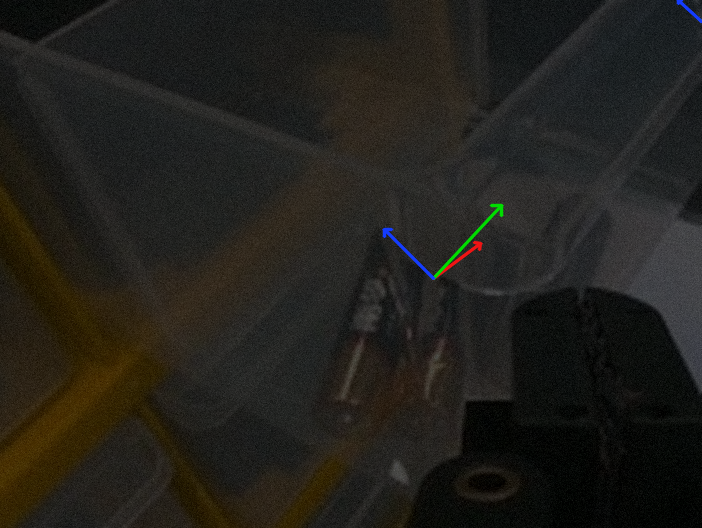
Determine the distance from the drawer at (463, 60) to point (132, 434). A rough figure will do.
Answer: 12 cm
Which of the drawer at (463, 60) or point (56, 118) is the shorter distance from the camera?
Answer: point (56, 118)
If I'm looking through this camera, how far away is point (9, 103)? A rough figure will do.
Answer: 13 cm
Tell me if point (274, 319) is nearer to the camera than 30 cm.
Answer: yes
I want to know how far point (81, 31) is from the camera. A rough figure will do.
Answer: 13 cm
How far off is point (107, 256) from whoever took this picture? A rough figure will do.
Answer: 15 cm
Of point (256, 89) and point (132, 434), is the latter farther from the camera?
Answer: yes
